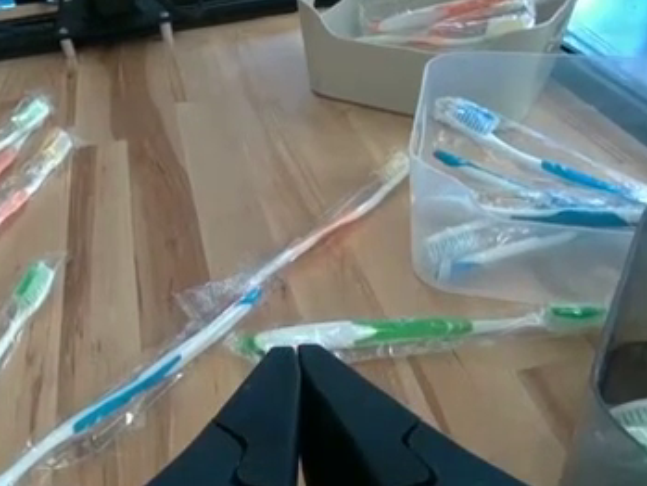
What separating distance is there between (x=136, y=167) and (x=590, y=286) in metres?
0.312

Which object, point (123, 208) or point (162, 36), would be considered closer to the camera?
point (123, 208)

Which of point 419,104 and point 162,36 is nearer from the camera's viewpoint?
point 419,104

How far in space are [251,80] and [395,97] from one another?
14.4 centimetres

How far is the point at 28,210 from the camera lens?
0.405m

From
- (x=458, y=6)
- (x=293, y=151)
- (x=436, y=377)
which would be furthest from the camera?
(x=458, y=6)

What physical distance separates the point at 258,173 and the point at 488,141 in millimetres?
155

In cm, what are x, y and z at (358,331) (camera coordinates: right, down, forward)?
(1.7, 4.5, 31.1)

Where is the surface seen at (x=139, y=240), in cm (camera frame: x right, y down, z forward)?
(-11.9, -0.2, 37.9)

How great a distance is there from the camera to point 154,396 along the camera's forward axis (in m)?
0.286

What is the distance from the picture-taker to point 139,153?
0.462 meters

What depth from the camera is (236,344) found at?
0.311 metres

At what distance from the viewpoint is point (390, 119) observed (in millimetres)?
491

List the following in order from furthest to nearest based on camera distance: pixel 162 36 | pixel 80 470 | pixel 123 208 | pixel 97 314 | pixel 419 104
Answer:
pixel 162 36
pixel 123 208
pixel 419 104
pixel 97 314
pixel 80 470

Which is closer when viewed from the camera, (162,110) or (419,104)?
(419,104)

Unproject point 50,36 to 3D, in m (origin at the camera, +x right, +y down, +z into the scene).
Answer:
(-0.291, -0.221, 0.617)

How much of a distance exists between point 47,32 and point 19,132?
202mm

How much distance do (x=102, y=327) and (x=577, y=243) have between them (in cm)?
26.5

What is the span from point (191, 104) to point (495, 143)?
0.263 m

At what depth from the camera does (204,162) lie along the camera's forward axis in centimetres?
45.0

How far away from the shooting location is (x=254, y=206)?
40.6 centimetres

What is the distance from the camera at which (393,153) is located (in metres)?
0.454

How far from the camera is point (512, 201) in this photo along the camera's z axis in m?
0.368
